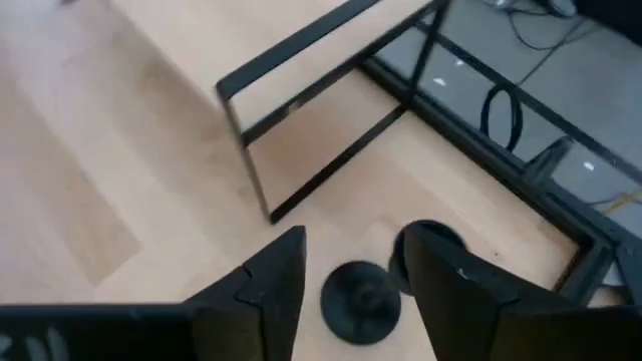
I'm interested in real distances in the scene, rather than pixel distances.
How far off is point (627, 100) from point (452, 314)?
196.9cm

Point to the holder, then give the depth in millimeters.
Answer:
(362, 299), 278 millimeters

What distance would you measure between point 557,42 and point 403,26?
1.858 m

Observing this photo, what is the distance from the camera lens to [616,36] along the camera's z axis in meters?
1.640

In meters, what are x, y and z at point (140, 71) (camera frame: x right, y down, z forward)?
(-0.215, -0.130, 0.376)

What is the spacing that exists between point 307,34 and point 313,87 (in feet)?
0.106

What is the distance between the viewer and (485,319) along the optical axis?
62 mm

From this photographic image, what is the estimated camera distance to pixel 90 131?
33.8 centimetres

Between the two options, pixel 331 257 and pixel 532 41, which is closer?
pixel 331 257

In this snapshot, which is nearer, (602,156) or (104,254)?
(104,254)

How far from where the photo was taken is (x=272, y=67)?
15.7 centimetres

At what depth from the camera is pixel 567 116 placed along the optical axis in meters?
1.400

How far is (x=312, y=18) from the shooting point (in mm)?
215

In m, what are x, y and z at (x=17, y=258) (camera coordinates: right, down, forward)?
(-0.269, 0.066, 0.281)

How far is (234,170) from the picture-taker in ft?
1.081

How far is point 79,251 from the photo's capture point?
287 mm

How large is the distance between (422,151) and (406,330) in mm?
180

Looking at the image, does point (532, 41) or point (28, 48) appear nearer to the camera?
point (28, 48)
